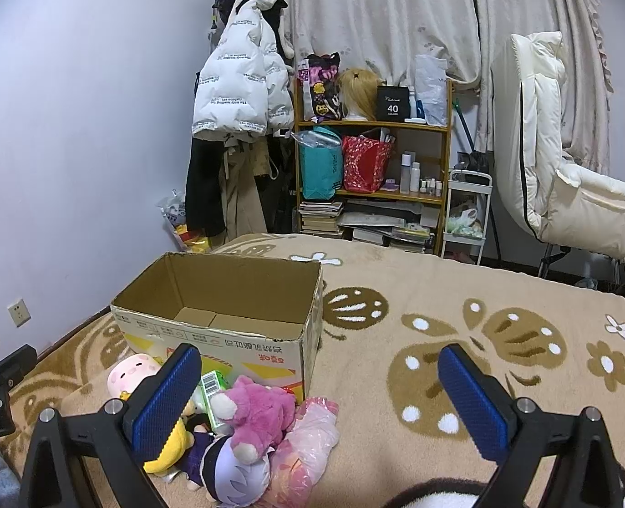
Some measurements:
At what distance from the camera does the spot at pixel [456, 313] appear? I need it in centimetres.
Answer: Around 42.2 cm
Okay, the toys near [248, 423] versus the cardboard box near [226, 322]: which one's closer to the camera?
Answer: The toys
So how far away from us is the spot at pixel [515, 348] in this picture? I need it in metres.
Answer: Around 0.328 m
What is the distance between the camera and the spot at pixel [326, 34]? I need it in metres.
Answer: Around 1.137 m
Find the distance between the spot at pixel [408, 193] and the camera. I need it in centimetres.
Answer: Around 121.8 cm
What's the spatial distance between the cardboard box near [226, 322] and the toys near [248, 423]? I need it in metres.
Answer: Around 0.242 m
